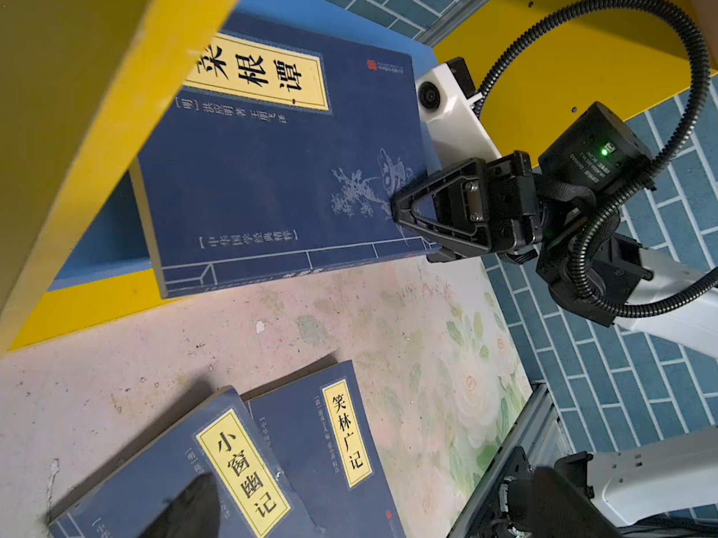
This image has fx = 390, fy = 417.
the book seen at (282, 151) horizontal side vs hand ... left
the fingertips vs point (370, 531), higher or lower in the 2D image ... higher
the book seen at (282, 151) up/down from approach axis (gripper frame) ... 1.8 in up
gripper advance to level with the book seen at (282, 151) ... 5.3 in
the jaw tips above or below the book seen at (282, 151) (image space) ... below
